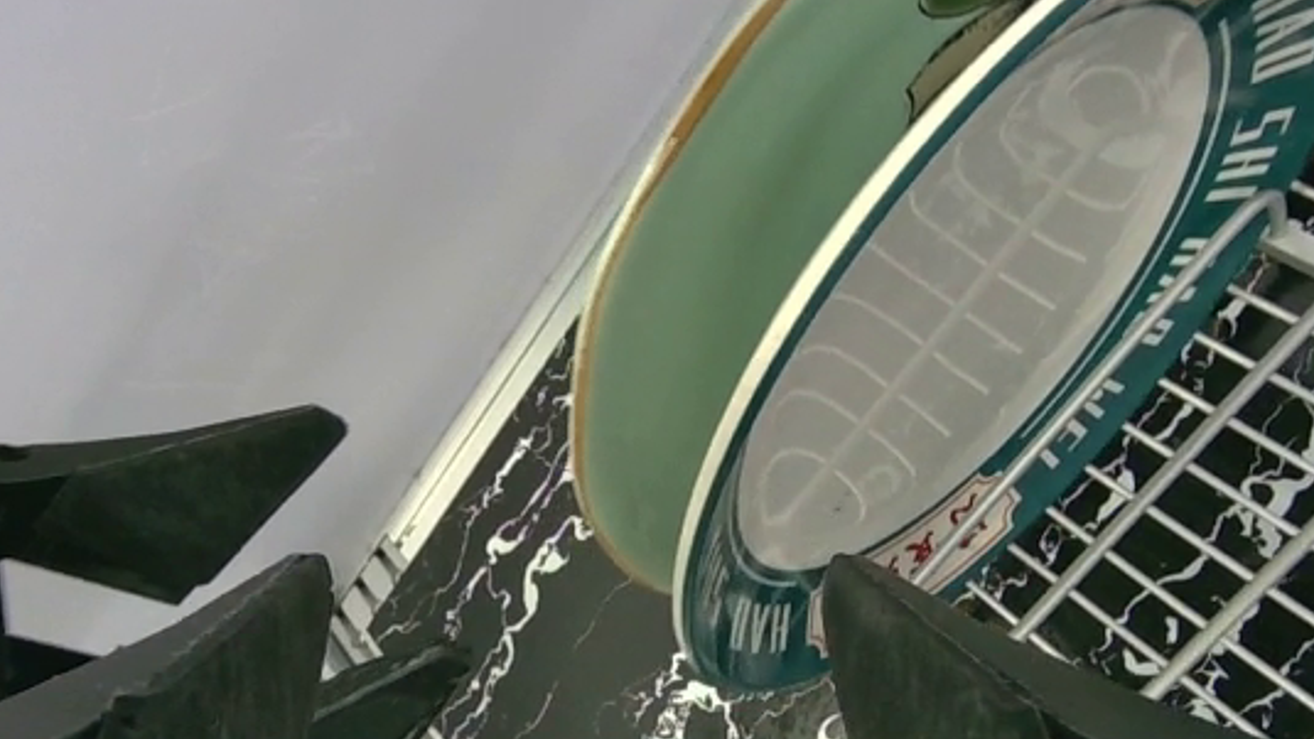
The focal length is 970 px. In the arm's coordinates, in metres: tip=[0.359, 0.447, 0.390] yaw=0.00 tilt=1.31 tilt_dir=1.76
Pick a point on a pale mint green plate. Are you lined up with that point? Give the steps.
Pale mint green plate: pixel (865, 30)
Going straight down, the gripper lands at: (684, 611)
Error right in the picture: about 0.049 m
Error up in the picture: about 0.104 m
Picture right, in the arm's axes = (cos(yaw), sin(yaw)) = (cos(0.00), sin(0.00)) = (1.000, 0.000)
Picture up, in the arm's axes = (-sin(yaw), cos(yaw)) = (0.000, 1.000)
Move = error right * picture right + error up * picture up = 0.049 * (1.000, 0.000) + 0.104 * (0.000, 1.000) = (0.049, 0.104) m
Goal = tip + move = (0.359, 0.447) + (0.049, 0.104) = (0.408, 0.551) m
Distance to move = sqrt(0.049^2 + 0.104^2) = 0.115 m
Lined up (within 0.02 m)? 0.115 >= 0.02, so no
